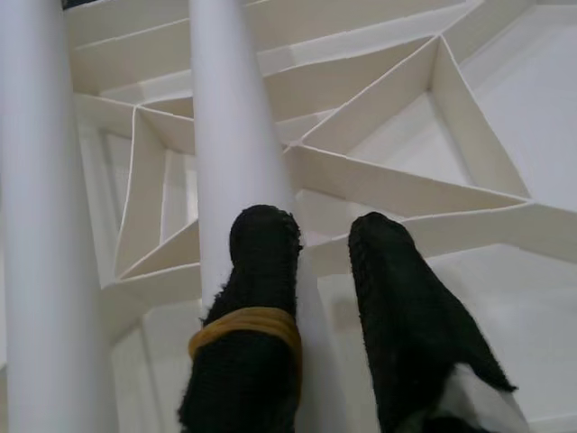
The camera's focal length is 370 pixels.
The distance between the lens and the spot at <455, 124> is 218 millimetres.
The distance between the lens and the spot at <62, 315> is 133 millimetres.
The distance between the lens and the spot at <182, 268> is 173 millimetres.
The distance between the lens and the spot at <290, 198> is 132 millimetres.
